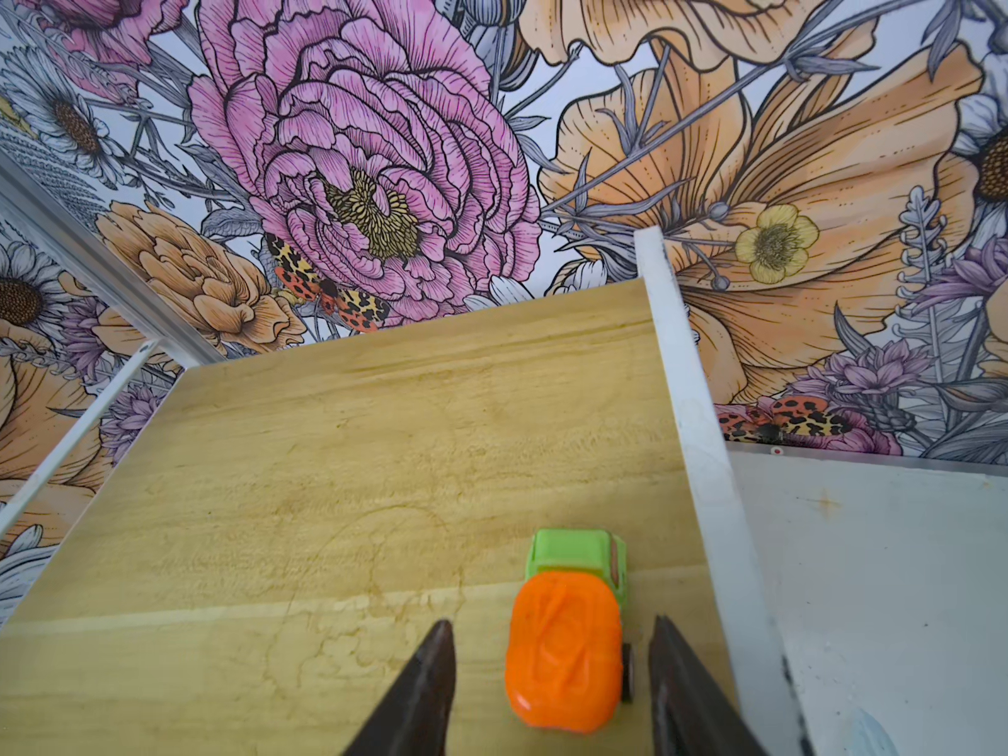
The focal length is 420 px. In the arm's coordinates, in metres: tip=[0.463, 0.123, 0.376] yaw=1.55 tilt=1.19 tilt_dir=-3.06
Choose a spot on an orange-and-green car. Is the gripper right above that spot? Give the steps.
Orange-and-green car: at (566, 654)
Going straight down, the gripper lands at: (546, 642)
Error right in the image: about 0.005 m
Error up in the image: about -0.004 m
Image right, in the arm's axes = (cos(yaw), sin(yaw)) = (cos(1.55), sin(1.55)) = (0.021, 1.000)
Image up, in the arm's axes = (-sin(yaw), cos(yaw)) = (-1.000, 0.021)
Move = error right * image right + error up * image up = 0.005 * (0.021, 1.000) + (-0.004) * (-1.000, 0.021) = (0.004, 0.005) m
Target = tip + move = (0.463, 0.123) + (0.004, 0.005) = (0.467, 0.128) m
Distance to move = sqrt(0.004^2 + 0.005^2) = 0.006 m
Lined up (within 0.02 m)? 0.006 < 0.02, so yes
